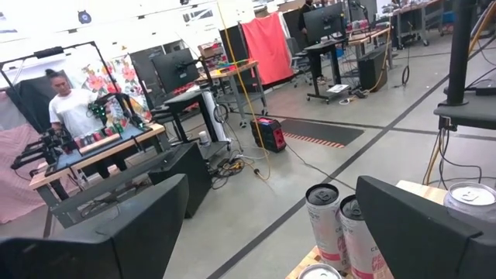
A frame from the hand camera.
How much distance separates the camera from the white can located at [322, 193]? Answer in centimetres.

41.1 cm

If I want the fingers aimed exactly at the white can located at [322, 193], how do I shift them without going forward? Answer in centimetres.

right by 10.8 cm, then down by 16.4 cm

